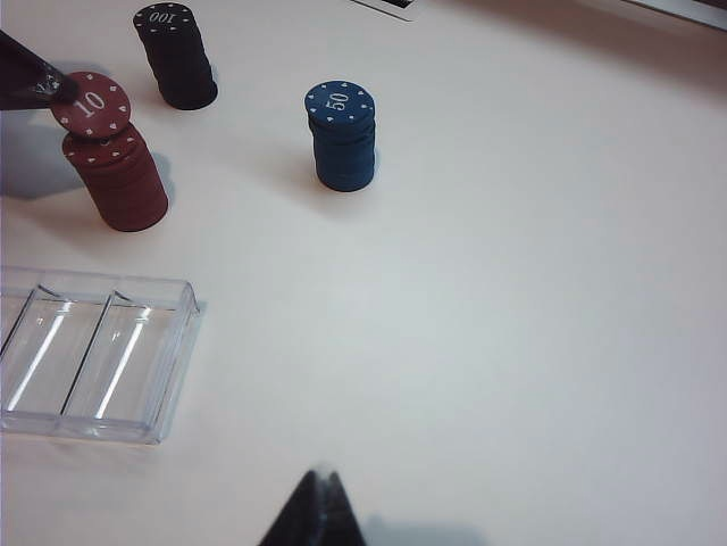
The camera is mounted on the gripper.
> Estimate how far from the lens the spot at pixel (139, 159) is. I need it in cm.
I'd say 28.5 centimetres.
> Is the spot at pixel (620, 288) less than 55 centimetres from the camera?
yes
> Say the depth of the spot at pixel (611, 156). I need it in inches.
14.5 inches.
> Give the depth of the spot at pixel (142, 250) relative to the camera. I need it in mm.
Roughly 305 millimetres from the viewpoint.
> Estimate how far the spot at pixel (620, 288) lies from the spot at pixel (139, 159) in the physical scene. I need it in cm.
28.3 centimetres or so.
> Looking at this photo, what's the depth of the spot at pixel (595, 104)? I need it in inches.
The spot at pixel (595, 104) sits about 15.9 inches away.
